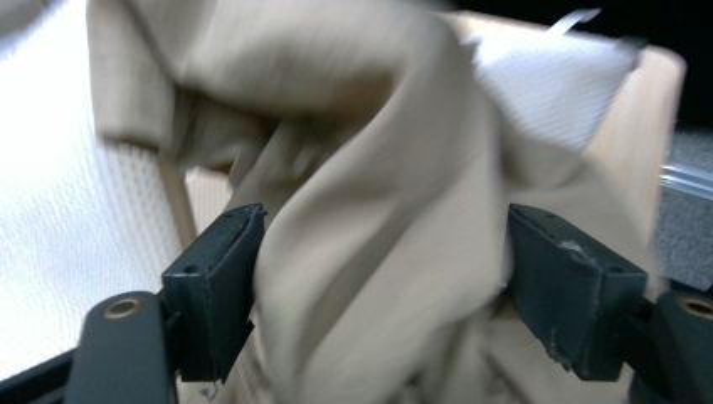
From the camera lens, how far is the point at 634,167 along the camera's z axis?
0.261m

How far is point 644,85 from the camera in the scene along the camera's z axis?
1.002ft

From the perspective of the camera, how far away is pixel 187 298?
6.2cm

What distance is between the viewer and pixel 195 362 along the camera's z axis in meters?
0.064

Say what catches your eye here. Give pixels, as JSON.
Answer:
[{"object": "tan cloth", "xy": [379, 169]}]

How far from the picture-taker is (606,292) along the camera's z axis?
0.062m

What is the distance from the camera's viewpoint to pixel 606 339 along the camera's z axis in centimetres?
6.4
